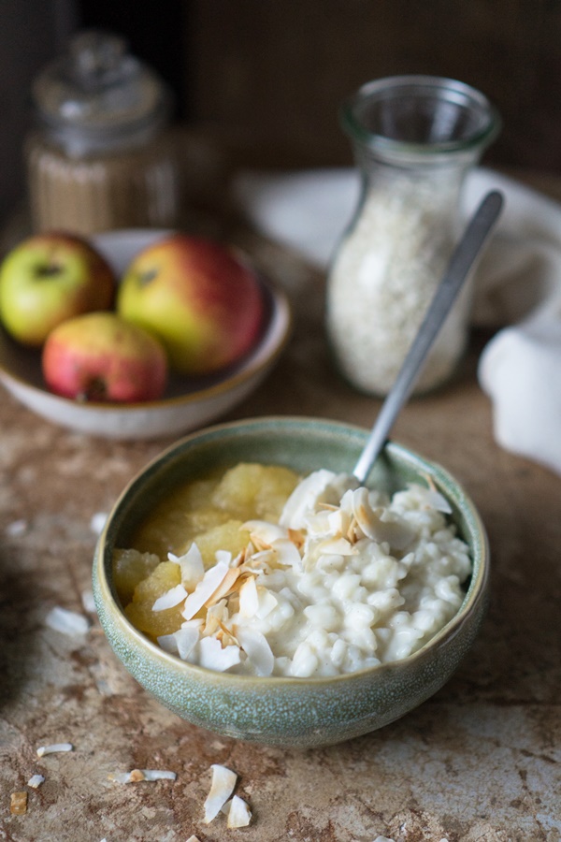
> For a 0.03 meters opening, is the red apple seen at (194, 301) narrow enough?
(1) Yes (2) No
2
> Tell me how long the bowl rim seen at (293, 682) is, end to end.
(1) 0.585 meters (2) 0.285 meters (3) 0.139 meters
3
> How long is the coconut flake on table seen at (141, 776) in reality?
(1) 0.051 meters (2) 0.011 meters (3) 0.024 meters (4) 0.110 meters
3
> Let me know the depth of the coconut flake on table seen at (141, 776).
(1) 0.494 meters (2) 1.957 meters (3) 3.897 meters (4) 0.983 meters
1
